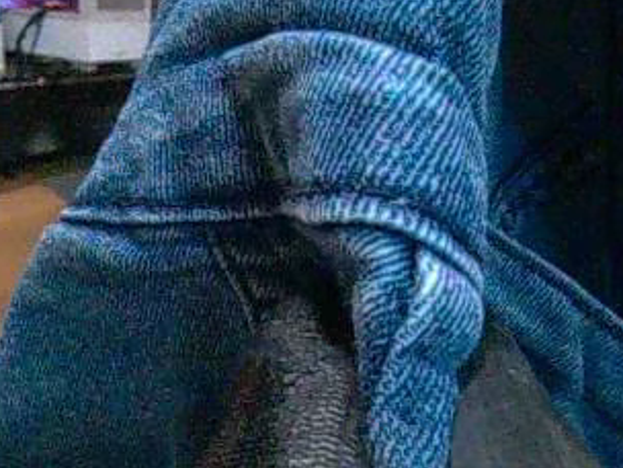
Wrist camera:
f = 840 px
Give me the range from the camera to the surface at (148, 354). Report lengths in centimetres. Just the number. 10.3
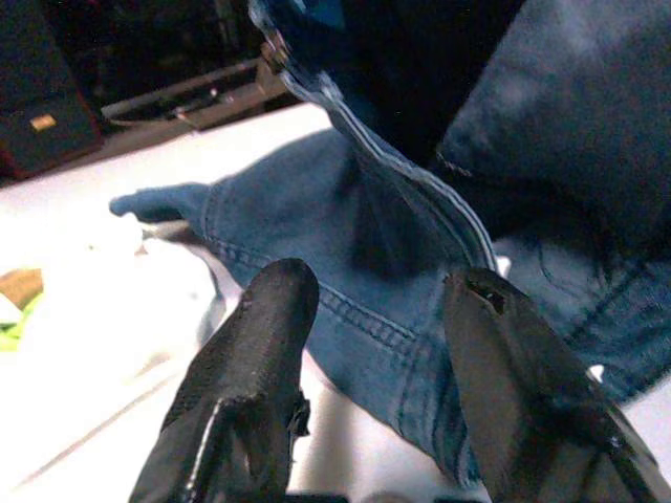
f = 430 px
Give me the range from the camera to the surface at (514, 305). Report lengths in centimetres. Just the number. 7.6
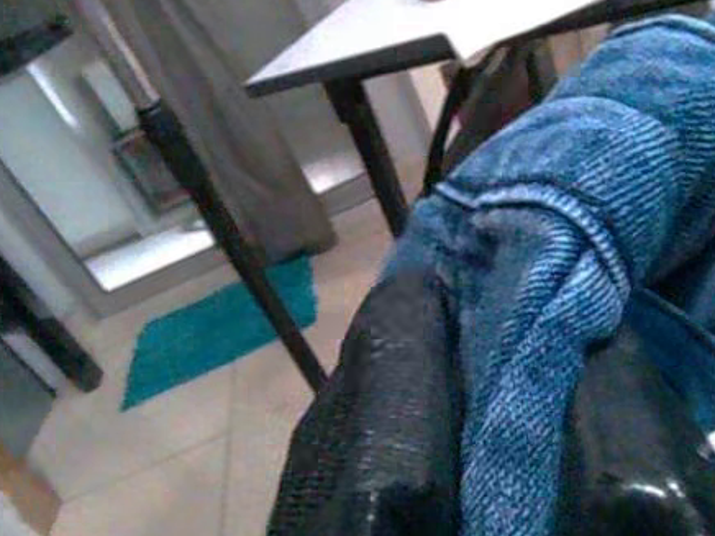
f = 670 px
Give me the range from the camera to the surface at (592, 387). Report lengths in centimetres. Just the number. 6.1
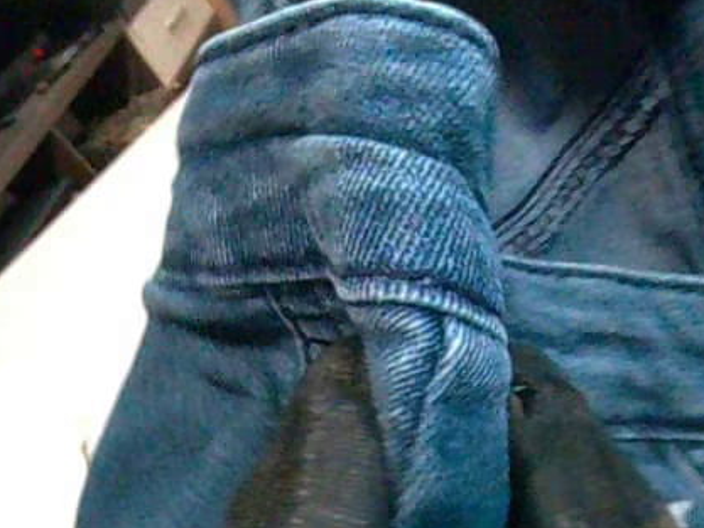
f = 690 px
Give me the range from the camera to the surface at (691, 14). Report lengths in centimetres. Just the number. 12.9
